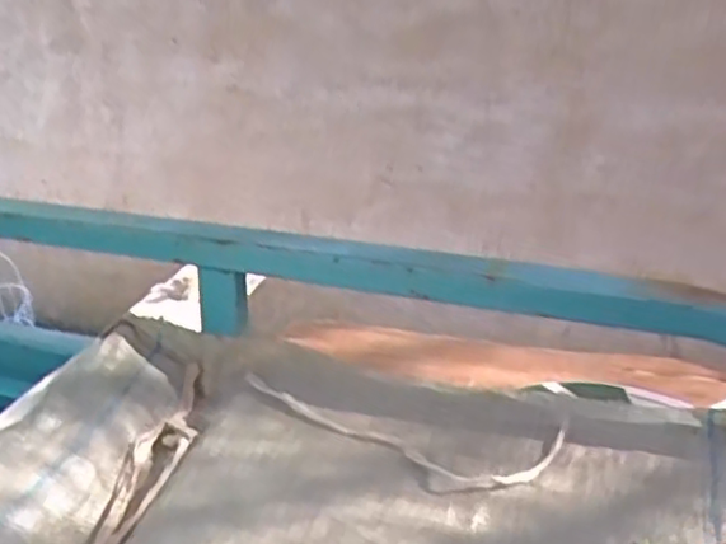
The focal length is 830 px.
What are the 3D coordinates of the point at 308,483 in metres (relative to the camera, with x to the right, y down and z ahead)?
(-0.042, 0.163, 0.640)

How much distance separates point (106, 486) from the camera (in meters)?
0.654

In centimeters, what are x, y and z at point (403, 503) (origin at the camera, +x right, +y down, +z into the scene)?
(3.0, 16.9, 61.0)

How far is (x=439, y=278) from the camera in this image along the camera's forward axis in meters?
0.681

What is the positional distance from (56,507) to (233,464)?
0.136 m

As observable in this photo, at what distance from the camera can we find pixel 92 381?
724 millimetres

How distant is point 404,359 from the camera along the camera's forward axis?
80.4 centimetres

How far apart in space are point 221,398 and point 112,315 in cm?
176.9

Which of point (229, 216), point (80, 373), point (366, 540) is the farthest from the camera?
point (229, 216)

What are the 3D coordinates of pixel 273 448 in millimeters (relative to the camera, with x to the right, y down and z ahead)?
(-73, 144, 677)

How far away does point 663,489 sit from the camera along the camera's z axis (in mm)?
622

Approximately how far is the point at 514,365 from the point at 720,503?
0.233 metres

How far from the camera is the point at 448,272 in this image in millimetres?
684

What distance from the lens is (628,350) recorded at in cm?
81.6

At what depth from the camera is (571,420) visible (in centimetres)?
70.5

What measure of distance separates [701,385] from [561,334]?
0.133 m

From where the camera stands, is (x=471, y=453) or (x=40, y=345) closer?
(x=471, y=453)

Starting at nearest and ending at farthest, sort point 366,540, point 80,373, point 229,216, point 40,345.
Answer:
point 366,540, point 80,373, point 40,345, point 229,216

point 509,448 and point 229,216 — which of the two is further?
point 229,216

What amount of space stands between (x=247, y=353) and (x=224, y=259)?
0.110 metres

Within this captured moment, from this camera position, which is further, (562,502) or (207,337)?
(207,337)

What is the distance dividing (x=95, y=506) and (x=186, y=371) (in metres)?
0.177

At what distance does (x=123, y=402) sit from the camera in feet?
2.346
